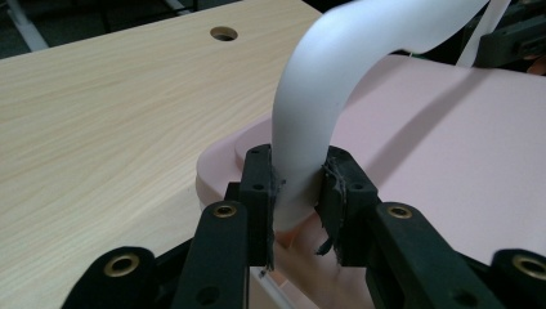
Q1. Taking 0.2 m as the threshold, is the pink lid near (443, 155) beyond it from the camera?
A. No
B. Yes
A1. A

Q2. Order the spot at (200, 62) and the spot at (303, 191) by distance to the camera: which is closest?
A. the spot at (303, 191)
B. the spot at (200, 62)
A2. A

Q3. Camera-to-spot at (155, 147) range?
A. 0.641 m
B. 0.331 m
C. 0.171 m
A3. B

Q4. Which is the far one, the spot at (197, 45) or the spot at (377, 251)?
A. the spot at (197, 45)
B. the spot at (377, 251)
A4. A

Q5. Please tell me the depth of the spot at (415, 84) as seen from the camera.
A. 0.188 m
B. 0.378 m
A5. A

